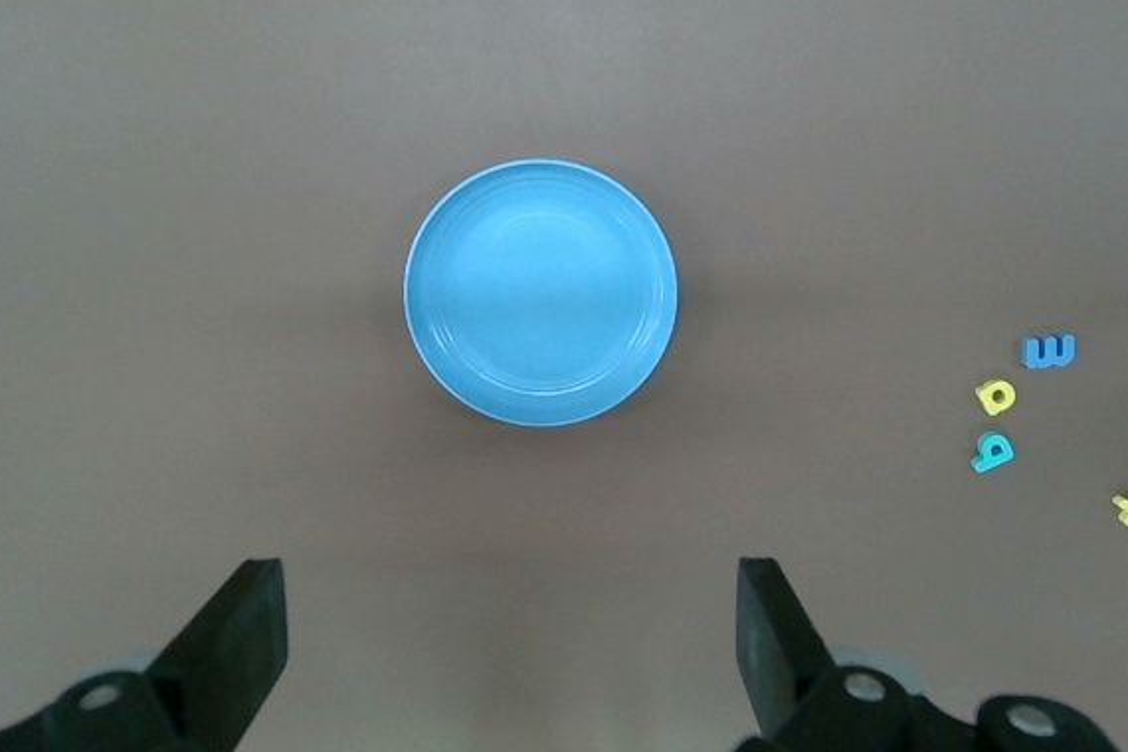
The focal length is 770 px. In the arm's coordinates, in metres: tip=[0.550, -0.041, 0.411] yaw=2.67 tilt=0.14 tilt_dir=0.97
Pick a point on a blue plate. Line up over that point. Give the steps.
Blue plate: at (541, 266)
Spot straight below the gripper: (558, 246)
Error right in the picture ≈ -0.012 m
Error up in the picture ≈ -0.015 m
Picture right, in the arm's axes = (cos(yaw), sin(yaw)) = (cos(2.67), sin(2.67)) = (-0.891, 0.454)
Picture up, in the arm's axes = (-sin(yaw), cos(yaw)) = (-0.454, -0.891)
Move = error right × picture right + error up × picture up = -0.012 × (-0.891, 0.454) + (-0.015) × (-0.454, -0.891) = (0.018, 0.008) m
New position = tip + move = (0.550, -0.041) + (0.018, 0.008) = (0.568, -0.033) m
Distance to move = √(0.018² + 0.008²) = 0.01970 m
Lined up before moving (within 0.02 m)? 0.01970 < 0.02, so yes
